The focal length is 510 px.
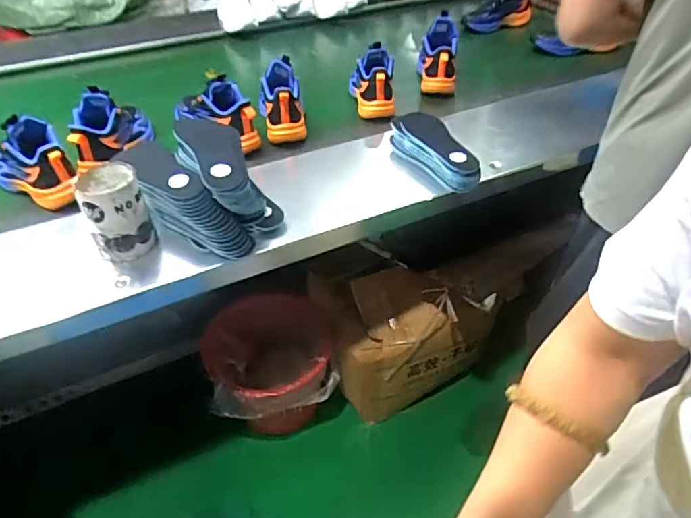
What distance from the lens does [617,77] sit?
1.283 m

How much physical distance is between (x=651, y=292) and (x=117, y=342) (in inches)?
44.06

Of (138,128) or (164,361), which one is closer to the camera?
(138,128)

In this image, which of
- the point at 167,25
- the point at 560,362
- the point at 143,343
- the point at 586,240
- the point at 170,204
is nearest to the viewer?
the point at 560,362

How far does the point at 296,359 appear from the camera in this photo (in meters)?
1.324

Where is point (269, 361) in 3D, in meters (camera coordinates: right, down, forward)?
(-0.192, 0.259, 1.297)

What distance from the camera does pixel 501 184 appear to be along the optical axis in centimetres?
93.3

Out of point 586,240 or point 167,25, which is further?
point 167,25

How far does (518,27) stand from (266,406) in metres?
1.690

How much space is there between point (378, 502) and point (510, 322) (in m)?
0.542

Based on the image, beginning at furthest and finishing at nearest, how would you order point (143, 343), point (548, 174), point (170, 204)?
1. point (143, 343)
2. point (548, 174)
3. point (170, 204)

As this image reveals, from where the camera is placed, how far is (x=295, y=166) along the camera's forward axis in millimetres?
976

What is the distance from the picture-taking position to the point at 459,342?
4.022 feet

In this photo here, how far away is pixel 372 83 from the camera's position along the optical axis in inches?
42.37

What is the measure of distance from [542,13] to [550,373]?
6.370ft

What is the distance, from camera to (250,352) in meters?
1.272

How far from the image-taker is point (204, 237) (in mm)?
746

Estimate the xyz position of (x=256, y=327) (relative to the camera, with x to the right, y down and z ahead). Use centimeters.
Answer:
(-21.8, 16.7, 124.9)

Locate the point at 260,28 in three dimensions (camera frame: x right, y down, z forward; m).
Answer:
(-0.295, -0.802, 1.769)

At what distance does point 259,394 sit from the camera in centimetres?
107.8

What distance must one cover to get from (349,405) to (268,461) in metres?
0.245

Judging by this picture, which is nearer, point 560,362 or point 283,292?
point 560,362

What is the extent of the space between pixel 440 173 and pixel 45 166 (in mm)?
677
